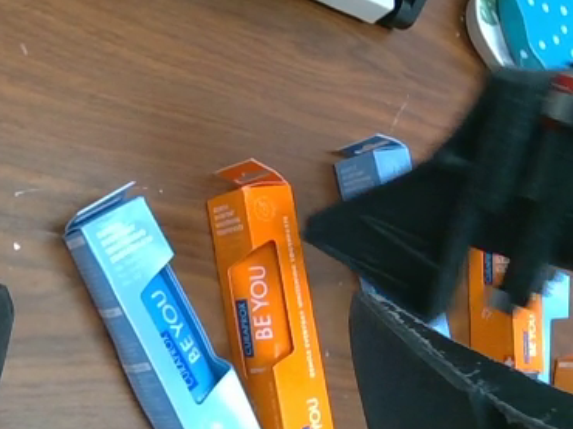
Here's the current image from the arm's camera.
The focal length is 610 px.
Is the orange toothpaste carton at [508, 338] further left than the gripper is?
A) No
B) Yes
A)
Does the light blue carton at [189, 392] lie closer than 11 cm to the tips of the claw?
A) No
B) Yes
A)
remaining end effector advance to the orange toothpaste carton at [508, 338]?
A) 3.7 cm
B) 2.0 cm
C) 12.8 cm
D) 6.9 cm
C)
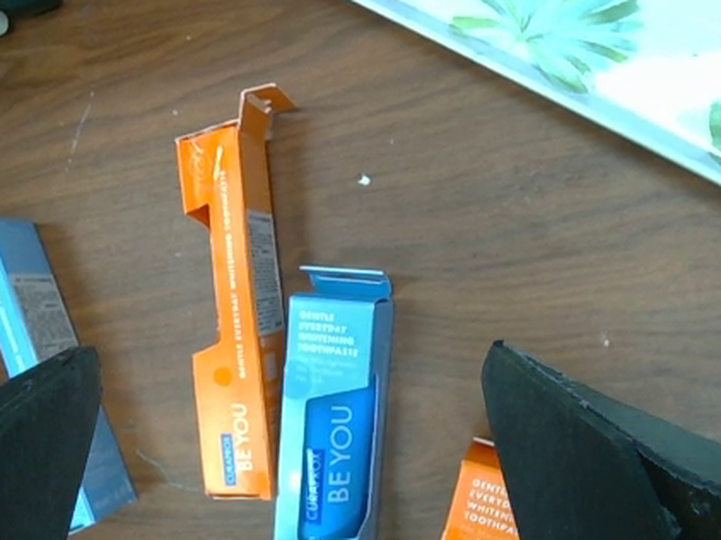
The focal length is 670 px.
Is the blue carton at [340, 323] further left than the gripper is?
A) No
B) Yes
A)
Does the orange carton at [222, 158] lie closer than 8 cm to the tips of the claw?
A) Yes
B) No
B)
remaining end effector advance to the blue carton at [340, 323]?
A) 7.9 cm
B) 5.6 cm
A)
